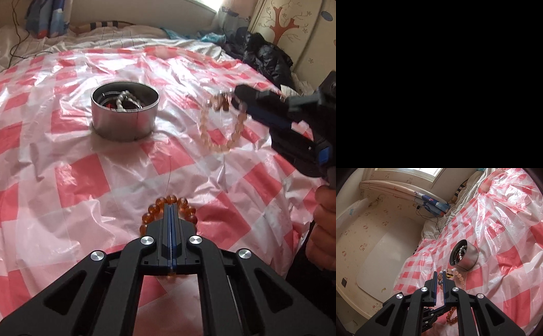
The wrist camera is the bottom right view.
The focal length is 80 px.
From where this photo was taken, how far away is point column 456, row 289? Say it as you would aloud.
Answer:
seventy-nine millimetres
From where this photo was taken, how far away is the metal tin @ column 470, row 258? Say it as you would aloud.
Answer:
two hundred seventeen millimetres
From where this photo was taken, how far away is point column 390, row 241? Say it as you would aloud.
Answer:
nine hundred one millimetres
